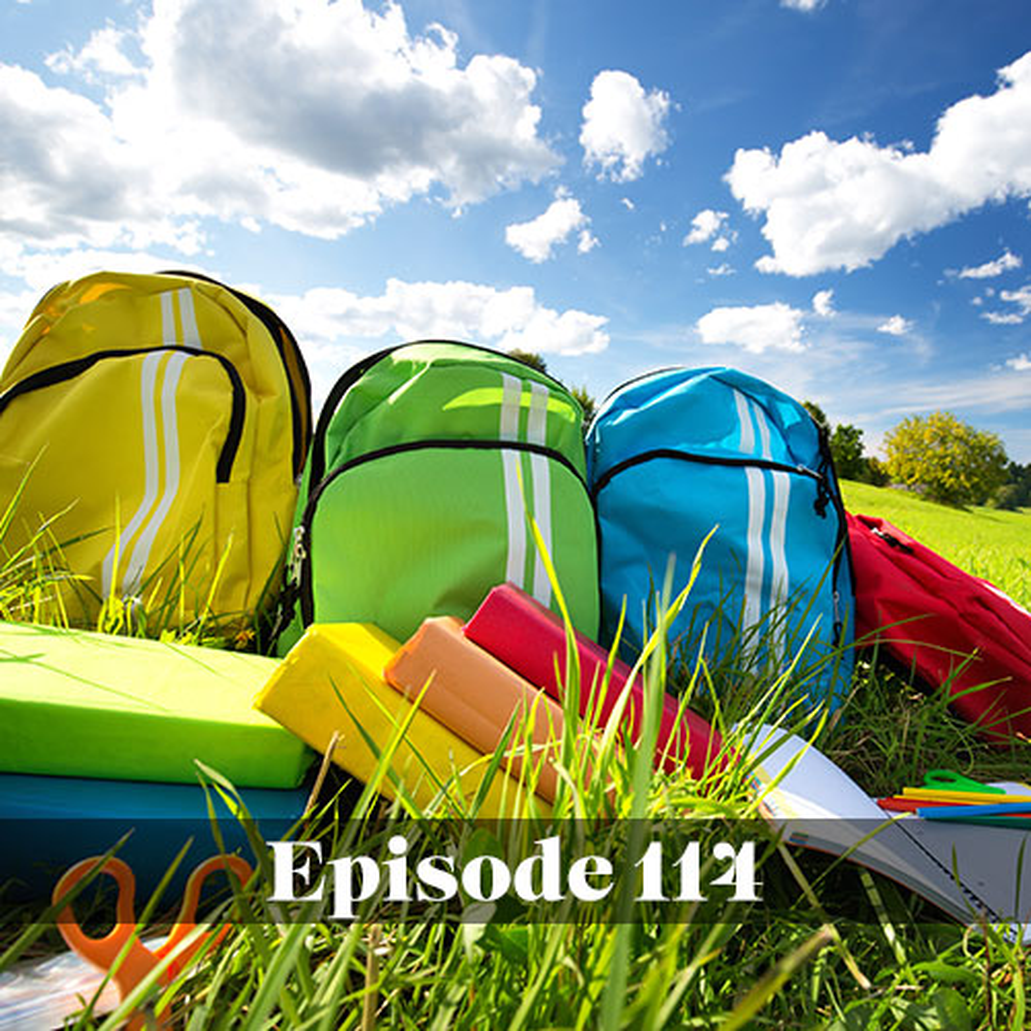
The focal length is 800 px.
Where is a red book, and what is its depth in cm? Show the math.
Position in the image: (547, 671)
Opposite edges: (477, 609), (722, 763)
Size in pixels = sqrt((722 - 477)**2 + (763 - 609)**2) = 289 px
True size ~ 23.5 cm
Depth = focal length * true size / size in pixels = 800 * 23.5 / 289 = 65.1 cm
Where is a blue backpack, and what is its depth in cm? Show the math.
Position in the image: (749, 522)
Opposite edges: (642, 378), (832, 708)
Size in pixels = sqrt((832 - 642)**2 + (708 - 378)**2) = 381 px
True size ~ 44.2 cm
Depth = focal length * true size / size in pixels = 800 * 44.2 / 381 = 92.8 cm
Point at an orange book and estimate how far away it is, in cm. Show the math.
Position in the image: (479, 697)
Opposite edges: (409, 642), (555, 774)
Size in pixels = sqrt((555 - 409)**2 + (774 - 642)**2) = 197 px
True size ~ 14.7 cm
Depth = focal length * true size / size in pixels = 800 * 14.7 / 197 = 59.7 cm
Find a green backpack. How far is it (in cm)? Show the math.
Position in the image: (440, 493)
Opposite edges: (287, 576), (580, 423)
Size in pixels = sqrt((580 - 287)**2 + (576 - 423)**2) = 331 px
True size ~ 34.3 cm
Depth = focal length * true size / size in pixels = 800 * 34.3 / 331 = 82.9 cm
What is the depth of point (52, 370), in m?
1.00
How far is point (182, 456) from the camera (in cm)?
97.7
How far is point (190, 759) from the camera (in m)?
0.57
